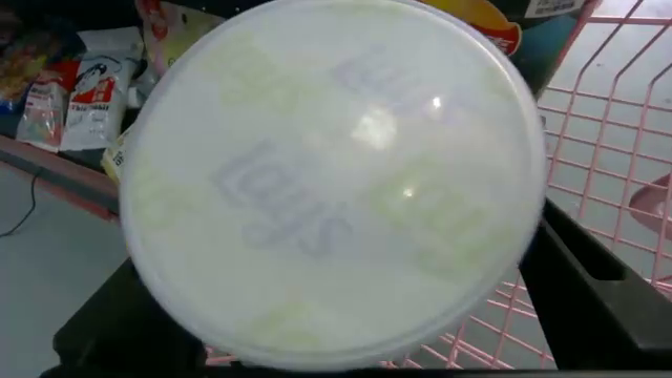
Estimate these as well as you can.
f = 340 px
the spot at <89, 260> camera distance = 109.7 centimetres
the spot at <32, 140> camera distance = 61.0 centimetres
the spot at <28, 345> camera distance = 103.8 centimetres
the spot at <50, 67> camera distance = 63.9 centimetres
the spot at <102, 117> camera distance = 54.0 centimetres
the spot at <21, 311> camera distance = 109.7 centimetres
